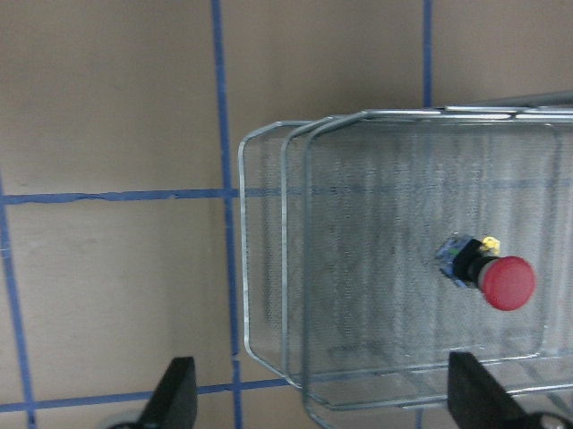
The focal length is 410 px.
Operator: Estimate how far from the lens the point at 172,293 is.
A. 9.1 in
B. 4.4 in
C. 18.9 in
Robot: C. 18.9 in
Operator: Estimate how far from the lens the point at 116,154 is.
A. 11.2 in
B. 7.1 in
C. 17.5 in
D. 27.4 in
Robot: C. 17.5 in
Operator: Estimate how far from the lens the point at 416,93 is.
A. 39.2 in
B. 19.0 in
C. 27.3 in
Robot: B. 19.0 in
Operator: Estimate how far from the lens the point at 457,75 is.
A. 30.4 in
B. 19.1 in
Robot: B. 19.1 in
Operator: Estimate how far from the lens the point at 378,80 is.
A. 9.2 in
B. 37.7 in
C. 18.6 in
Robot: C. 18.6 in
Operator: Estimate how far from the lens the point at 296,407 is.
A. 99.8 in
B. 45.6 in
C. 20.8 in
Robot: C. 20.8 in
